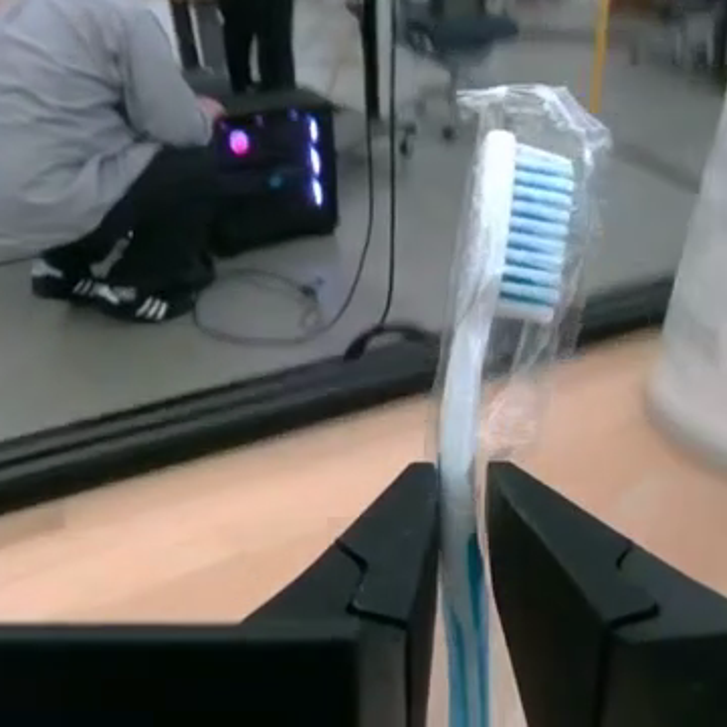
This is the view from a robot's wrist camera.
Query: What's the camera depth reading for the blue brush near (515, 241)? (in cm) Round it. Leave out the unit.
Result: 12
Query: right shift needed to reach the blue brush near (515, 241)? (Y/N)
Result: Y
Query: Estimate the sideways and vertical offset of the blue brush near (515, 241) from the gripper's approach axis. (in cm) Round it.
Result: right 1; up 4
